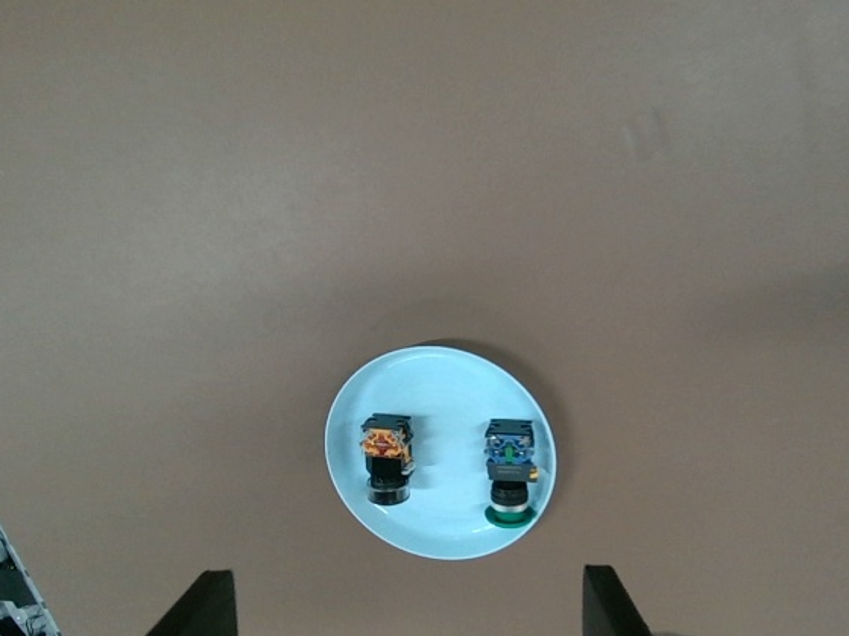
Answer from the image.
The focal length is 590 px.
What's the along-axis gap between the gripper tips and the light blue plate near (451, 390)? Give it in millimetres. Number only.
296
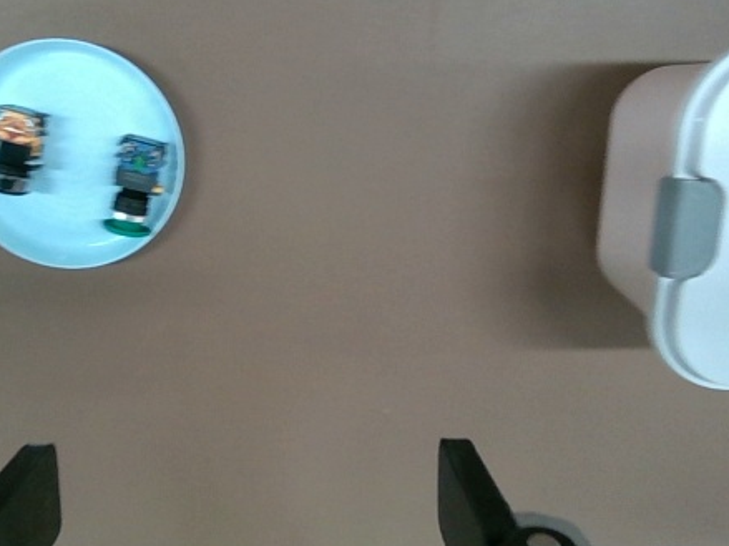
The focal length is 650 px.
What's the along-axis gap between the gripper tips and the light blue plate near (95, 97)? Give it in millimetres. Number only.
360
